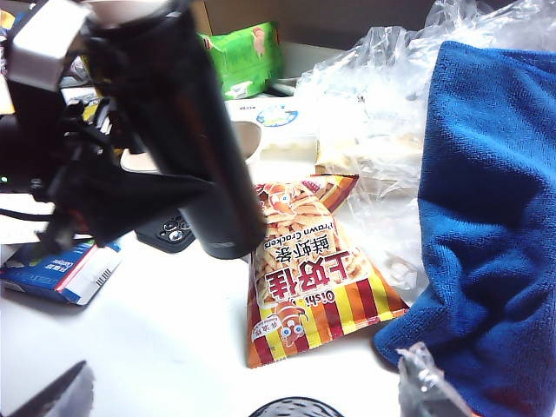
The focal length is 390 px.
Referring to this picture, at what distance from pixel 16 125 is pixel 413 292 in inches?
13.25

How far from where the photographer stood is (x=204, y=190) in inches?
10.85

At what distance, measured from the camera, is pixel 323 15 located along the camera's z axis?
2.223 ft

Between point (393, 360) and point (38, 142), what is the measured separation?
0.301 metres

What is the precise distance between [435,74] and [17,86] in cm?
29.6

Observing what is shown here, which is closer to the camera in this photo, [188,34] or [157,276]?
[188,34]

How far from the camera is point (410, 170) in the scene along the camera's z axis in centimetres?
39.9

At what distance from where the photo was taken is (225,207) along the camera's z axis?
0.970 feet

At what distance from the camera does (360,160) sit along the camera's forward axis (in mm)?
437

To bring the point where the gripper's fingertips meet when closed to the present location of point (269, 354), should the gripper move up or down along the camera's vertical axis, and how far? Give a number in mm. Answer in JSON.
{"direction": "down", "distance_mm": 91}

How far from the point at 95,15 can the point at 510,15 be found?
337 millimetres

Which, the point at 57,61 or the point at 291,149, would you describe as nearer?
the point at 57,61

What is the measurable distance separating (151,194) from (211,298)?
180 mm

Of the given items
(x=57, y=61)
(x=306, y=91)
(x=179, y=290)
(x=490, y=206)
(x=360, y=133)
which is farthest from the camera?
(x=306, y=91)

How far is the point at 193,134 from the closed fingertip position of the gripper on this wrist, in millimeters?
181

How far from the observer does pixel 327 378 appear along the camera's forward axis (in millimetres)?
328

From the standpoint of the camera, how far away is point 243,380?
33.7 cm

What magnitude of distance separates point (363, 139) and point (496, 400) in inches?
11.36

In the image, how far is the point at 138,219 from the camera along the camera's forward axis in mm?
257

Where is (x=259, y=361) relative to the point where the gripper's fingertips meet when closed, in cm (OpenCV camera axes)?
(-1.2, 9.7, 24.7)

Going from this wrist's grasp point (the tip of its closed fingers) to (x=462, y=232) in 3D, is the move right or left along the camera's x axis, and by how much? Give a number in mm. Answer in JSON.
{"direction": "right", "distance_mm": 149}

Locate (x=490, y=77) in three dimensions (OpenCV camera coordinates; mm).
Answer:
(166, -104, 318)

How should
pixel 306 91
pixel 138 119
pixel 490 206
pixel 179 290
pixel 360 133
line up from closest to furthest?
pixel 138 119, pixel 490 206, pixel 179 290, pixel 360 133, pixel 306 91

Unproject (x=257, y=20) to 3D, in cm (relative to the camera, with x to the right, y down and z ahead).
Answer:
(-4.9, -35.9, 76.1)

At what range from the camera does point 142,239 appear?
477 mm

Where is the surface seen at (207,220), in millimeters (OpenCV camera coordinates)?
(-58, 10, 302)

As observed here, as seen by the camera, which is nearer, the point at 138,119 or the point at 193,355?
the point at 138,119
